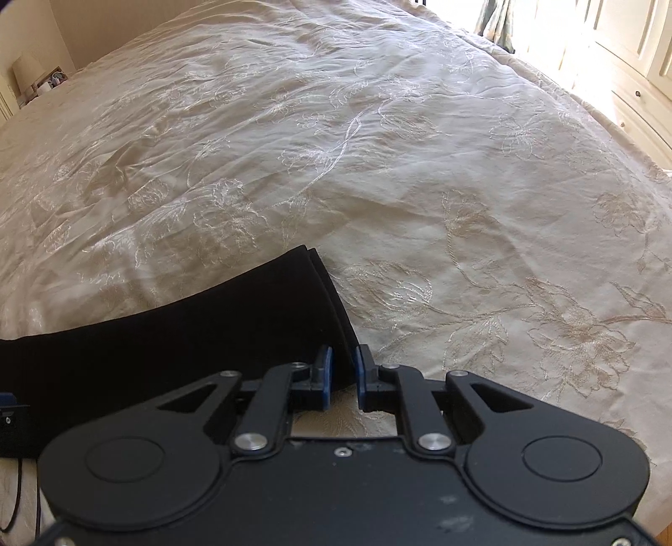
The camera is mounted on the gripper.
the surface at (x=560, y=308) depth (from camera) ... 17.6 centimeters
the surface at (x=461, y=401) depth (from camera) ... 7.3 centimeters
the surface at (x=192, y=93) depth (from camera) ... 40.5 centimeters
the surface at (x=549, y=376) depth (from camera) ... 15.1 centimeters
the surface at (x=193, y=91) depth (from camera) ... 40.8 centimeters
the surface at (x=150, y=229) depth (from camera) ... 25.7 centimeters
